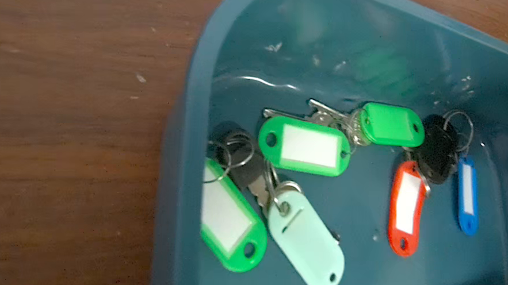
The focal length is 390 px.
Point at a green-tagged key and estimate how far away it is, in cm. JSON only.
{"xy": [309, 147], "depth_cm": 18.2}
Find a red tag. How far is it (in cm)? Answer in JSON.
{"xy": [408, 191], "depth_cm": 21.9}
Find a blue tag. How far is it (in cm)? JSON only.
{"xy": [466, 169], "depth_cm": 25.0}
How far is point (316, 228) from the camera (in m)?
0.176
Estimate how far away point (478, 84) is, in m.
0.232
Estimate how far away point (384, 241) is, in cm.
20.4
